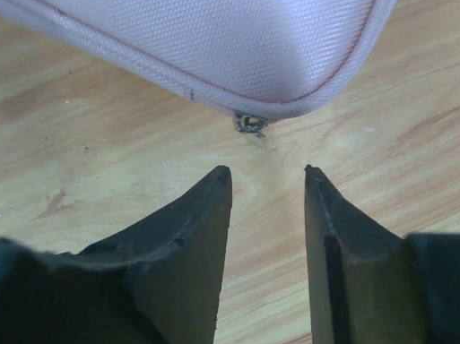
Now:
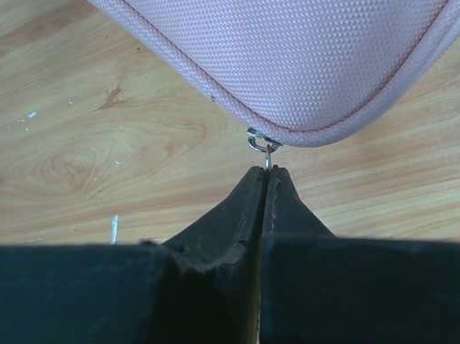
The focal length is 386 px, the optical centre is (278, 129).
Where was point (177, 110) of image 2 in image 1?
[137, 208]
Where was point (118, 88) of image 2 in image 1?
[63, 192]
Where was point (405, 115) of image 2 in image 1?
[363, 185]
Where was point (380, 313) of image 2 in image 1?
on the gripper
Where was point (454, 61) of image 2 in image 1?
[396, 135]
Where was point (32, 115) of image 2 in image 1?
out of view
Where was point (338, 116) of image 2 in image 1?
moved
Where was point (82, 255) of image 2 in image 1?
on the gripper
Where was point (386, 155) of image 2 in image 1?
hidden
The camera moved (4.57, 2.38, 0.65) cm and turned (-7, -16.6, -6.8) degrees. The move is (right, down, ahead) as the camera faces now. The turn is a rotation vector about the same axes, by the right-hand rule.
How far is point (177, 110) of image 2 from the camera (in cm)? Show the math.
In image 1: (137, 208)
Lens distortion: small
Without the rotation = (137, 208) rotated by (7, 16.6, 6.8) degrees = (251, 147)
Shift in x = 251 - 177 = 74 px
Pixels from centre = 251 - 278 = -27 px
Depth = (focal length * move right - pixels from centre * move ahead) / shift = (386 * 4.57 - (-27) * 0.65) / 74 = (1764.02 - (-17.55)) / 74 = 1781.57 / 74 = 24.1 cm
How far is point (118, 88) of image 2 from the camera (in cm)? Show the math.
In image 1: (63, 192)
Lens distortion: small
Without the rotation = (63, 192) rotated by (7, 16.6, 6.8) degrees = (191, 123)
Shift in x = 191 - 118 = 73 px
Pixels from centre = 191 - 278 = -87 px
Depth = (focal length * move right - pixels from centre * move ahead) / shift = (386 * 4.57 - (-87) * 0.65) / 73 = (1764.02 - (-56.55)) / 73 = 1820.57 / 73 = 24.9 cm
